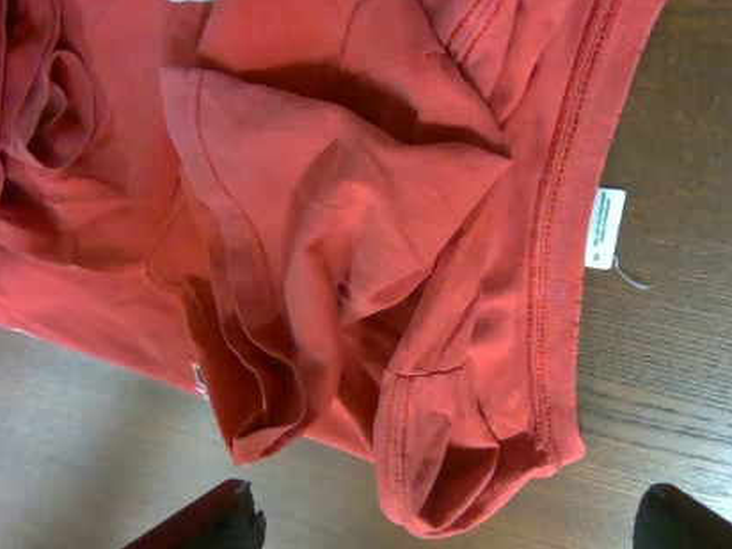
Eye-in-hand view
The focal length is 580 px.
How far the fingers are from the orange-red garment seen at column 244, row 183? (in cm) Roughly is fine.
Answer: about 18 cm
